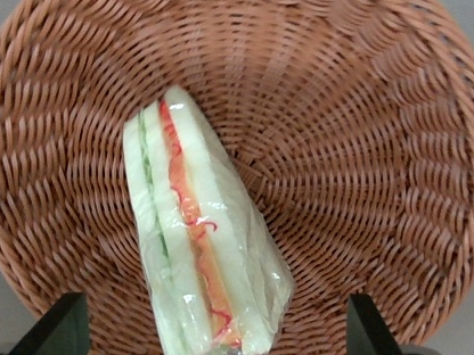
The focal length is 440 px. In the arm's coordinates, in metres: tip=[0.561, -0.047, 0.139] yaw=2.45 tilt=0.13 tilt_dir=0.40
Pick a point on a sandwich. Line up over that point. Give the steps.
Sandwich: pixel (199, 256)
Going straight down, the gripper lands at: (231, 249)
Gap right in the image ≈ -0.015 m
Gap up in the image ≈ -0.004 m
Image right, in the arm's axes = (cos(yaw), sin(yaw)) = (cos(2.45), sin(2.45)) = (-0.770, 0.638)
Image up, in the arm's axes = (-sin(yaw), cos(yaw)) = (-0.638, -0.770)
Move = gap right * image right + gap up * image up = -0.015 * (-0.770, 0.638) + (-0.004) * (-0.638, -0.770) = (0.014, -0.006) m
Goal = tip + move = (0.561, -0.047) + (0.014, -0.006) = (0.575, -0.053) m
Distance to move = sqrt(0.014^2 + (-0.006)^2) = 0.015 m
Lined up before the move (within 0.02 m)? 0.015 < 0.02, so yes
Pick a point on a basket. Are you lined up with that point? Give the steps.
Basket: pixel (365, 84)
Going straight down, the gripper lands at: (231, 249)
Gap right in the image ≈ 0.072 m
Gap up in the image ≈ 0.066 m
Image right, in the arm's axes = (cos(yaw), sin(yaw)) = (cos(2.45), sin(2.45)) = (-0.770, 0.638)
Image up, in the arm's axes = (-sin(yaw), cos(yaw)) = (-0.638, -0.770)
Move = gap right * image right + gap up * image up = 0.072 * (-0.770, 0.638) + 0.066 * (-0.638, -0.770) = (-0.098, -0.005) m
Goal = tip + move = (0.561, -0.047) + (-0.098, -0.005) = (0.463, -0.052) m
Distance to move = sqrt((-0.098)^2 + (-0.005)^2) = 0.098 m
Lined up (within 0.02 m)? 0.098 >= 0.02, so no
